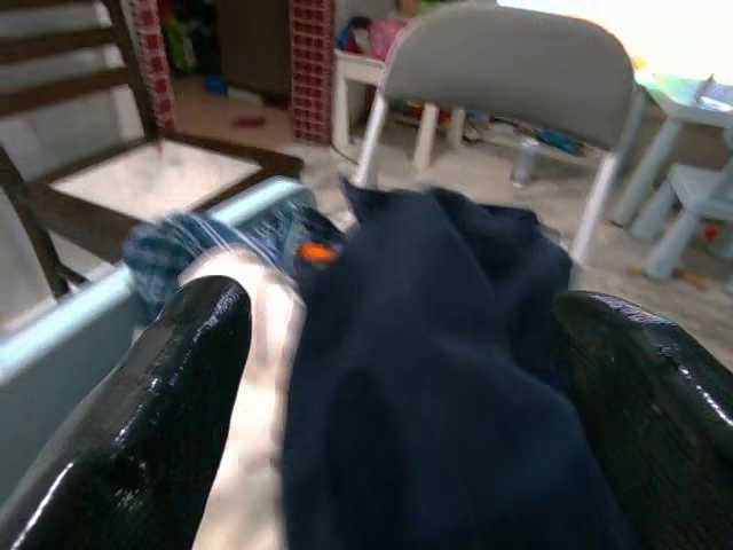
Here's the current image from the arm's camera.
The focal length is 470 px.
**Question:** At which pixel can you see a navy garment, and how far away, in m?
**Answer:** column 447, row 345, 0.159 m

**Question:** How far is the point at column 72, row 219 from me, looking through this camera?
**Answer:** About 0.787 m

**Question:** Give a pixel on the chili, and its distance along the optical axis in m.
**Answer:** I'd need a view that shows the chili, and this one doesn't.

